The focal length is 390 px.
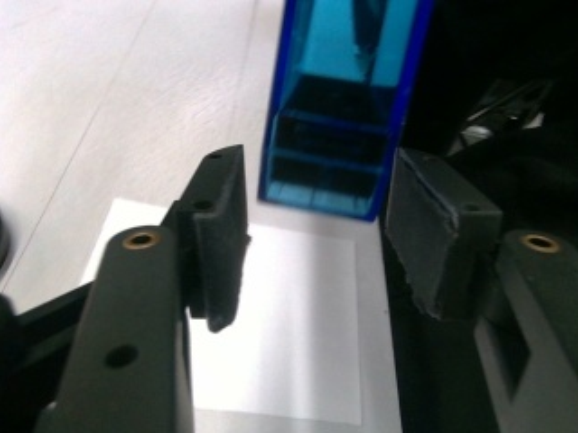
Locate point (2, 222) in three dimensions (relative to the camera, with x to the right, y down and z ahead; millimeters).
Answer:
(-146, 3, 200)

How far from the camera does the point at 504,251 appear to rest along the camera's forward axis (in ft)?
0.25

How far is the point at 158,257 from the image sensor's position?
0.07 meters

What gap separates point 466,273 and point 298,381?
0.436ft

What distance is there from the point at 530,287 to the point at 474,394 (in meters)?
0.18

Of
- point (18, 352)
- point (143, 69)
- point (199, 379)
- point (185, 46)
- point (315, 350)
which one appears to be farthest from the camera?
point (185, 46)

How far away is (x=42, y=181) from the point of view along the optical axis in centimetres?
22.9

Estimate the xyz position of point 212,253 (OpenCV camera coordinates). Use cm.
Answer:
(-1.6, 0.8, 8.2)

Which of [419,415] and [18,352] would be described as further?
[419,415]

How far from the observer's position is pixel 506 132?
37.2 cm

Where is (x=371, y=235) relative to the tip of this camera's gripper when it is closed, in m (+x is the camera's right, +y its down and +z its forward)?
(0.049, 0.017, 0.151)

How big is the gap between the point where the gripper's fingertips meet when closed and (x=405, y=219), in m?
0.03

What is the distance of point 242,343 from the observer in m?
0.20

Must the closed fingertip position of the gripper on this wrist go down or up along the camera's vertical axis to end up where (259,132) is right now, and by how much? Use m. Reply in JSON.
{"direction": "up", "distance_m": 0.058}

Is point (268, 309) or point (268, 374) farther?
point (268, 309)

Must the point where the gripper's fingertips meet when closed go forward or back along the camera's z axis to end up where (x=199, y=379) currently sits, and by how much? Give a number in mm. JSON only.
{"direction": "forward", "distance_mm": 77}

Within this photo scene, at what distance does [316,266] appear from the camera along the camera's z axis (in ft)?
0.77

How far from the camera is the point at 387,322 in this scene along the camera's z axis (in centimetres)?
22.4

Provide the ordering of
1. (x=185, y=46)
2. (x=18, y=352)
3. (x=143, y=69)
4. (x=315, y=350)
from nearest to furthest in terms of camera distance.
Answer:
(x=18, y=352), (x=315, y=350), (x=143, y=69), (x=185, y=46)

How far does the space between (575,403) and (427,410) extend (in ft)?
0.58

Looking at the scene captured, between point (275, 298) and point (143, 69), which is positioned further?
point (143, 69)

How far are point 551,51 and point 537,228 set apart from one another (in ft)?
0.48

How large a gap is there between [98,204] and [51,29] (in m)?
0.18

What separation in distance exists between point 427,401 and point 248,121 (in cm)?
21.9

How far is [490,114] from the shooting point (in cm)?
86.2

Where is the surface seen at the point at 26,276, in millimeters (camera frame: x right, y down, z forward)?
(-131, 30, 195)

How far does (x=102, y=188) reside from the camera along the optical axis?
0.768ft
